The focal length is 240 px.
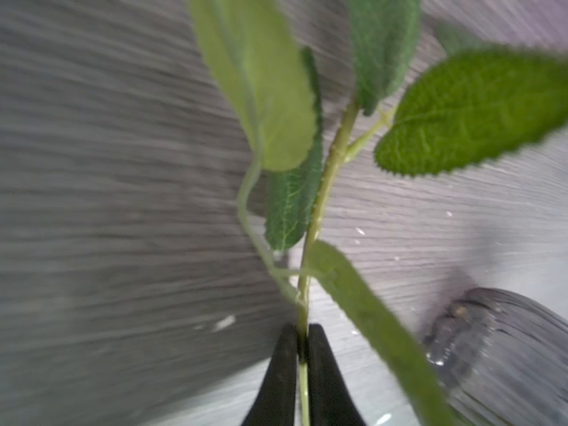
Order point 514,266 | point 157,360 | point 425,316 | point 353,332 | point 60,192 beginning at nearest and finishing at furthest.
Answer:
1. point 60,192
2. point 157,360
3. point 353,332
4. point 425,316
5. point 514,266

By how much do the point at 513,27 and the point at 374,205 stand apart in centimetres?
10.7

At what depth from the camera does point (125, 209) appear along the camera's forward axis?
0.064 m

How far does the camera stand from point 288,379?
6.8 cm

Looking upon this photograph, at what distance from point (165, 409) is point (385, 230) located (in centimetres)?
10.4

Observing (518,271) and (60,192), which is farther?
(518,271)

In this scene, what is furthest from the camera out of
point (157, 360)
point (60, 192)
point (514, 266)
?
point (514, 266)

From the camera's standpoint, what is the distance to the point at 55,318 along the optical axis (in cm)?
6.6

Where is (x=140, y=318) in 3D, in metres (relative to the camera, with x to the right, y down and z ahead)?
(-0.042, 0.029, 0.075)

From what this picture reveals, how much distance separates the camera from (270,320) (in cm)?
9.5

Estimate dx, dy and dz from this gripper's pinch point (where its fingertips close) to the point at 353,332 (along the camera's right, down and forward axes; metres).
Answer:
(0.028, 0.007, 0.020)

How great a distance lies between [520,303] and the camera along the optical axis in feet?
0.447

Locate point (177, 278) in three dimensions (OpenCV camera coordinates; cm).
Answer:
(-3.2, 1.9, 7.6)

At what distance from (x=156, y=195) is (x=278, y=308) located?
0.059m

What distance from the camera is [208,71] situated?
63 mm

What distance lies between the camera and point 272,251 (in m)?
0.087

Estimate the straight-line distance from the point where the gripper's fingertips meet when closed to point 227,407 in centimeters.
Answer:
3.7

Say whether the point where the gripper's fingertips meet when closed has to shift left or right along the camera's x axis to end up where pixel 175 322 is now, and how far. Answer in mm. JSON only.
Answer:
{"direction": "left", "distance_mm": 40}

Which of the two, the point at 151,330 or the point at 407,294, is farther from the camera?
the point at 407,294

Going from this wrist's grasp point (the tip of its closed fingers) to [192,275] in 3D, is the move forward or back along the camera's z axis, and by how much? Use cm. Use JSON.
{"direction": "back", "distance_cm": 1.8}

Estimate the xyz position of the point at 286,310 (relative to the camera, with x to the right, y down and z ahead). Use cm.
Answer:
(0.2, 3.6, 9.7)

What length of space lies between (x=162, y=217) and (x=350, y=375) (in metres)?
0.119

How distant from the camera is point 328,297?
0.104 m

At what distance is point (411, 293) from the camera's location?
126 mm

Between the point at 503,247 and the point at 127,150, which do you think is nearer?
the point at 127,150

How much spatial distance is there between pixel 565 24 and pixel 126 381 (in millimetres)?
259

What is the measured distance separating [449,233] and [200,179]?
0.129m
